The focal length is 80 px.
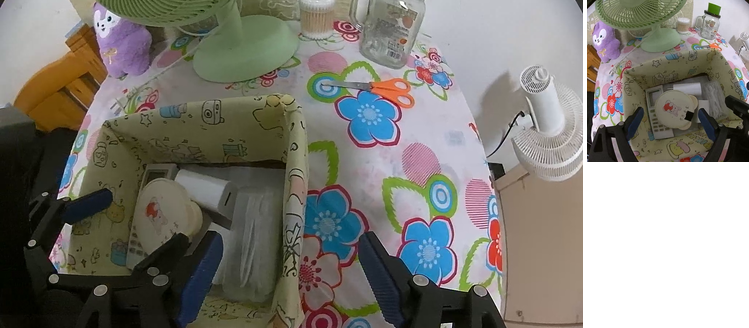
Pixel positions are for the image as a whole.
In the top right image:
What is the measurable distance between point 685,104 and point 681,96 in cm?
1.6

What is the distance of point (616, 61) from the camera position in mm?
281

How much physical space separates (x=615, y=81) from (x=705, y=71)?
0.297 meters

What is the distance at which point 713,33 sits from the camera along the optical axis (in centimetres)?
24.6

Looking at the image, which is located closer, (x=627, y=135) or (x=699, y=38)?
(x=627, y=135)

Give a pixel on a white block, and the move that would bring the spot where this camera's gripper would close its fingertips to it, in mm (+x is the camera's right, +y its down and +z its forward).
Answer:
(688, 88), offset (36, -30, 18)

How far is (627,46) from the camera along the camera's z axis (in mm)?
315

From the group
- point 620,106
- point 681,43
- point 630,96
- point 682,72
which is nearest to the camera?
point 630,96

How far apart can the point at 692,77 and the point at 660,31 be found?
0.710 ft

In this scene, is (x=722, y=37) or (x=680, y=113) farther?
(x=722, y=37)

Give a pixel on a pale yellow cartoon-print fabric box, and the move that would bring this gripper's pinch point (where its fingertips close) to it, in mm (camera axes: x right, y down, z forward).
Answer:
[669, 65], offset (-1, -73, 7)

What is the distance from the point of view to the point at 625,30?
0.279 metres

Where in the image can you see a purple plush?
(604,41)

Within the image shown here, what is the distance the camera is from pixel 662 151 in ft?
0.251

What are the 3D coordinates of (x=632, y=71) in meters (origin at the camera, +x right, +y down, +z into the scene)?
(-0.063, -0.017, 0.126)

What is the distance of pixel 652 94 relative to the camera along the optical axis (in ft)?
0.570

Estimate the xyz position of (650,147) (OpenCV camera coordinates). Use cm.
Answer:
(-3.3, 11.5, 9.2)

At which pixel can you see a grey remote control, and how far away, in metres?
(656, 119), 0.147 metres

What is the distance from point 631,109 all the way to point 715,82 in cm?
17.2

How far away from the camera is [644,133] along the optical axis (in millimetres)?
108

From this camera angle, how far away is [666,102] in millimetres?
137
